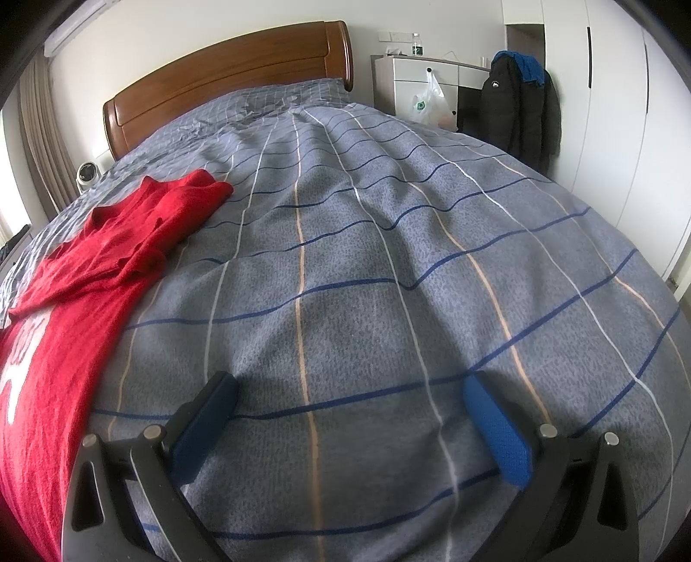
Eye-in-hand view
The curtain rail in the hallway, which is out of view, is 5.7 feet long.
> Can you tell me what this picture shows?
A gripper with blue pads is held over a bed with a checked cover and a red garment on it, with a wooden headboard and white cabinets behind.
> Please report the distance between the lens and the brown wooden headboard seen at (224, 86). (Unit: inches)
44.9 in
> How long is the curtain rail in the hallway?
5.7 feet
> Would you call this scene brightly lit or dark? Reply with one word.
Bright
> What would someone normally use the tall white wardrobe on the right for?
It is normally used for storing clothes and other belongings.
